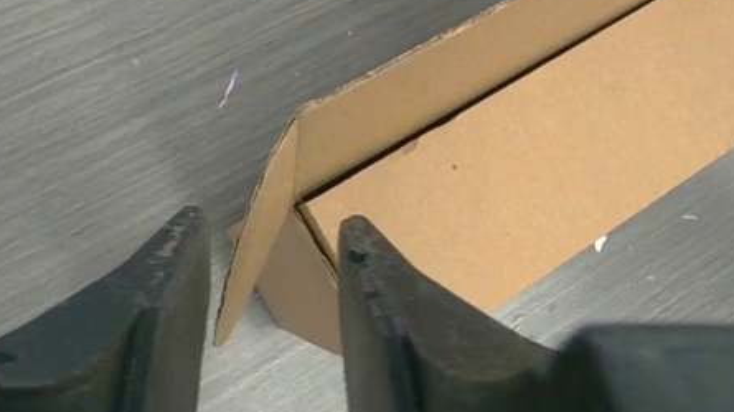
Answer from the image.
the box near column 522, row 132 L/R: right
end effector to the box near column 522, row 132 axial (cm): 7
